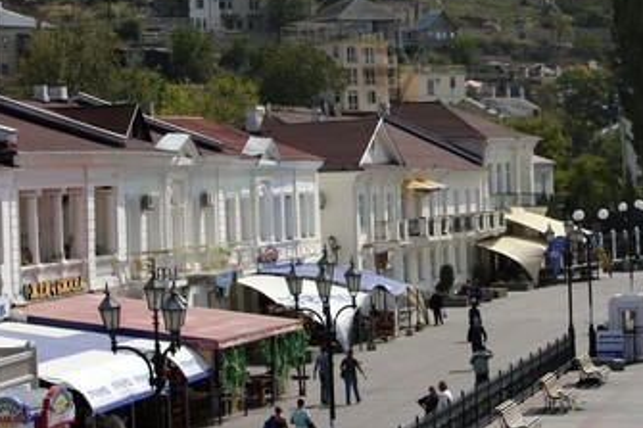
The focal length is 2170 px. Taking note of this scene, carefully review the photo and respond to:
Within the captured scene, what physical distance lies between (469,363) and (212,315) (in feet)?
35.7

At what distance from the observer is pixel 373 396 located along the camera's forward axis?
4734cm

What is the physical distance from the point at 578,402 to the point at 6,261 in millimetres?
11928

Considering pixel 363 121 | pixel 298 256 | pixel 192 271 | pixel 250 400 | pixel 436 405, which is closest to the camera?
pixel 436 405

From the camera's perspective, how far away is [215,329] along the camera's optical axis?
43480 mm

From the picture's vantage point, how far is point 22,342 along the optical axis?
37.3 m

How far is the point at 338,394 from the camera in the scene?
48.1 meters

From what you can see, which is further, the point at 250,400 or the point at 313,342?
the point at 313,342

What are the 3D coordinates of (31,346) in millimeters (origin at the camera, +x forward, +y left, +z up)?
(34984, 4633, -2120)

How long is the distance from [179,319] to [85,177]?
70.7 ft

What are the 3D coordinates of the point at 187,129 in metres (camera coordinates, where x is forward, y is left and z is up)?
(62.45, 3.84, 2.42)

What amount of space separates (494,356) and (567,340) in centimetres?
346

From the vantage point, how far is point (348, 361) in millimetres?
45054

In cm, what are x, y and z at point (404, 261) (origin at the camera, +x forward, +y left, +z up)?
(7675, -291, -169)

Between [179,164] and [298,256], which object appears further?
[298,256]

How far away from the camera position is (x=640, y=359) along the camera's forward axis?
55153 millimetres

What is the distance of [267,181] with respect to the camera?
62156mm

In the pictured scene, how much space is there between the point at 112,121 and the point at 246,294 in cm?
795

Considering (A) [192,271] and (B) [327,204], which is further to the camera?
(B) [327,204]

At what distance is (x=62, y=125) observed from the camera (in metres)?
49.7

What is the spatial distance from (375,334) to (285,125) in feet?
59.0

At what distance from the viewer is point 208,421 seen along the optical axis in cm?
4275

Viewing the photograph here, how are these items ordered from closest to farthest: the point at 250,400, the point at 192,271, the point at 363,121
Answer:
the point at 250,400
the point at 192,271
the point at 363,121
